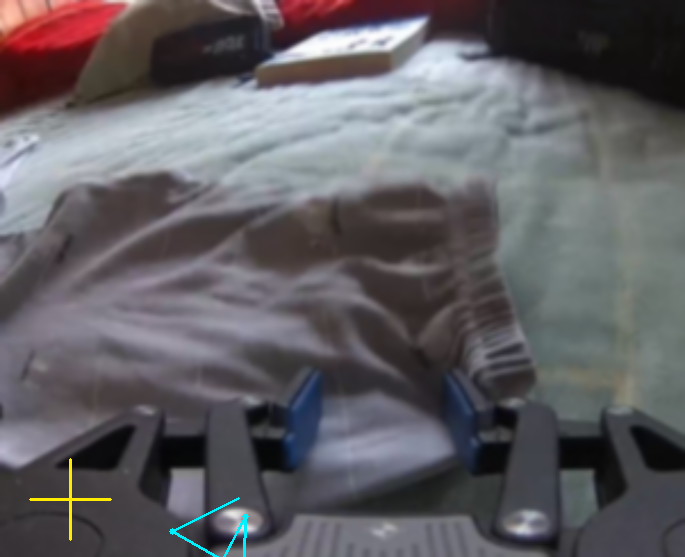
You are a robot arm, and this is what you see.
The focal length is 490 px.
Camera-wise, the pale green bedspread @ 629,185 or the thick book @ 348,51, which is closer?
the pale green bedspread
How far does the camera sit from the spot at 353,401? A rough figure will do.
approx. 16 cm
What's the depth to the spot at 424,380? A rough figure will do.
approx. 16 cm
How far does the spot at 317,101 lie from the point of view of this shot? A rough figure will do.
approx. 45 cm
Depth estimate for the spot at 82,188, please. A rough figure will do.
approx. 28 cm
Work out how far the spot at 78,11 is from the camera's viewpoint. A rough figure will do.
approx. 111 cm
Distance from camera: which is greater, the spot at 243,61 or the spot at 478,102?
the spot at 243,61
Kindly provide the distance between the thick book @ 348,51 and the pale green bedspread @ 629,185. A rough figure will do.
approx. 39 cm
